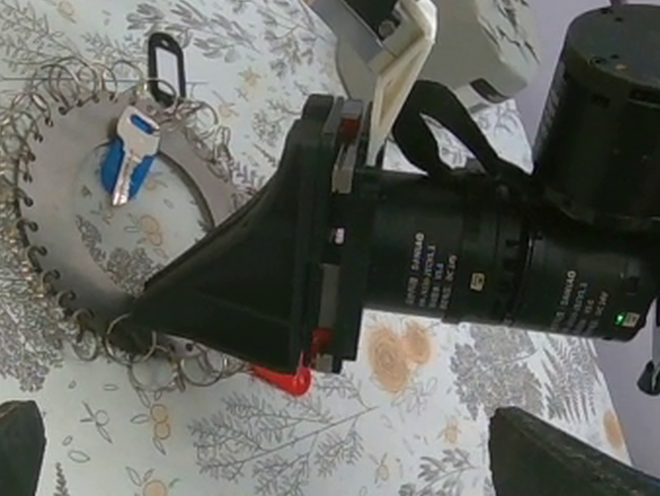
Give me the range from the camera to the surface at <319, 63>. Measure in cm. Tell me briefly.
Close to 56.5 centimetres.

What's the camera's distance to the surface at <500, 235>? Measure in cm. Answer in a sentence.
It's roughly 28.5 centimetres from the lens.

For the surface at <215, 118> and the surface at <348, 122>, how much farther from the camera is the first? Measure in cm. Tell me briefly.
15.2 centimetres, approximately.

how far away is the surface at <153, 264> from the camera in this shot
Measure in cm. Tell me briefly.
37.5 centimetres or so.

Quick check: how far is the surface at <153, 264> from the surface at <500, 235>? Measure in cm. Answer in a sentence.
I'd say 17.4 centimetres.

